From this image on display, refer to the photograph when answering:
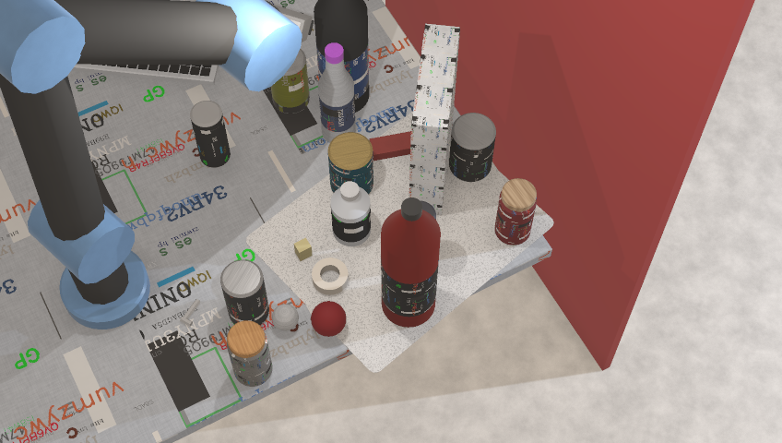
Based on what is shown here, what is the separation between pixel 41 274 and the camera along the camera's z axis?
2063 mm

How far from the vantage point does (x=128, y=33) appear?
5.043ft

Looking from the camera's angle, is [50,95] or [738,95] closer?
[50,95]

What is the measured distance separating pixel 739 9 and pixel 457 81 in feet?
3.907

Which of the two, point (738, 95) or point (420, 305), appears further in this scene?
point (738, 95)

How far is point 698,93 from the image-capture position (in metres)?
1.904

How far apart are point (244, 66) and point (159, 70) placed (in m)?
0.654

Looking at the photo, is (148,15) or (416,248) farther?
(416,248)

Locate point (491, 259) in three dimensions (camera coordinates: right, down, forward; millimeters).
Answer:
(166, 64, 2079)

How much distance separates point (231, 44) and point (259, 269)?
0.425m

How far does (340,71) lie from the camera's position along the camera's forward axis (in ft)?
6.673

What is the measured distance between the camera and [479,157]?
2.082 m

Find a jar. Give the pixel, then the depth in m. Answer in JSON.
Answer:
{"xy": [515, 211], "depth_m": 1.997}

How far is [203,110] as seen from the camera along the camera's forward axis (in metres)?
2.063

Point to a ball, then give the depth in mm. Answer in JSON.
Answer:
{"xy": [328, 318], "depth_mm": 1965}

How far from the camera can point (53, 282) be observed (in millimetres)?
2055

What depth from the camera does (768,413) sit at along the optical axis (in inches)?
108.39

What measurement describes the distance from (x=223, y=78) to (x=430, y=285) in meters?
0.613

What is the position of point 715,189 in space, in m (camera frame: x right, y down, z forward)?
(0.787, -0.077, 3.037)
